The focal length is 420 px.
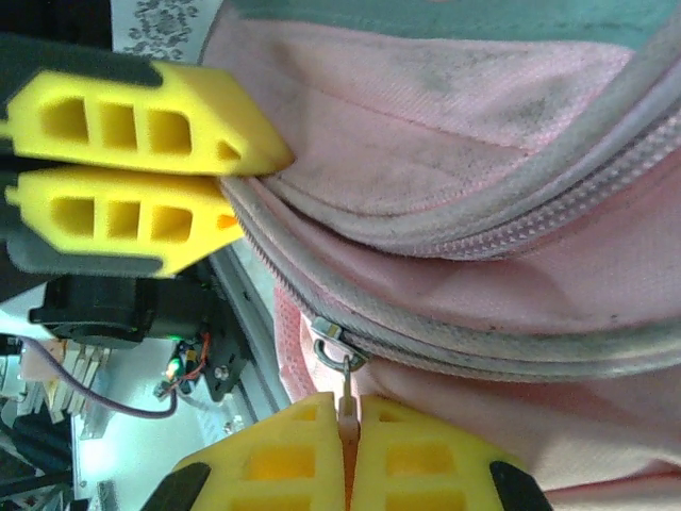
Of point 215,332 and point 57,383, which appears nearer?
point 215,332

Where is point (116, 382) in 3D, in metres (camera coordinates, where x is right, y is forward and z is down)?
(-0.360, 0.666, 0.197)

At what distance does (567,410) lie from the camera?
0.228 feet

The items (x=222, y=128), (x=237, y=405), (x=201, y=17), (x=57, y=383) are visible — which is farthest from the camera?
(x=57, y=383)

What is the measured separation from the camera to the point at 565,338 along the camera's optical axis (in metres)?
0.063

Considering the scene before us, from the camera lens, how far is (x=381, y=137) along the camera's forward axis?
3.56 inches

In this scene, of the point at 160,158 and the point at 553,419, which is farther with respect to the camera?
the point at 160,158

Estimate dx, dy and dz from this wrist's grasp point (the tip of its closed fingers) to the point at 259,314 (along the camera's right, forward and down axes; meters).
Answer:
(-0.076, 0.293, 0.015)

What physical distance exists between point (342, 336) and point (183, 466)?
34 mm

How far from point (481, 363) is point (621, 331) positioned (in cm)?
2.0

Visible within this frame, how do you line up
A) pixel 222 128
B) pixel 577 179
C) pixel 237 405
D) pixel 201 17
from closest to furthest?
pixel 577 179
pixel 222 128
pixel 237 405
pixel 201 17

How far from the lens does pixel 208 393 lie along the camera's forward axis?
427 mm

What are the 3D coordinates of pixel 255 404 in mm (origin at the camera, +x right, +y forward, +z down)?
(-73, 361, 124)

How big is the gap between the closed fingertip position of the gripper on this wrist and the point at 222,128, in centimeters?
7.4

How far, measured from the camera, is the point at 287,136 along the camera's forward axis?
11.1 centimetres

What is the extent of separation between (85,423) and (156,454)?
0.307 meters

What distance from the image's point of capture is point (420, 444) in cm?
7.1

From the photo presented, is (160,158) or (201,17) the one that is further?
(201,17)

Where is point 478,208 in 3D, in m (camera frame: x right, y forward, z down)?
(0.023, 0.069, -0.009)

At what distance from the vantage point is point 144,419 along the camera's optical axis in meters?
0.552

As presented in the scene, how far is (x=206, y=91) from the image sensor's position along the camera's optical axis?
104mm

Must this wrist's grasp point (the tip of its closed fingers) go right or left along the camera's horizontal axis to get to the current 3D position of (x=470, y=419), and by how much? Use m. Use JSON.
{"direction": "right", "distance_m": 0.022}

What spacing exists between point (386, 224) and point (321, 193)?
0.020 meters

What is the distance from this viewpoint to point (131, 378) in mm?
615

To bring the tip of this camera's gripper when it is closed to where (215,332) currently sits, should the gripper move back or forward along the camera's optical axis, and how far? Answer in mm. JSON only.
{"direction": "forward", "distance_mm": 328}

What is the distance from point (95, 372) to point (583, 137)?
805mm
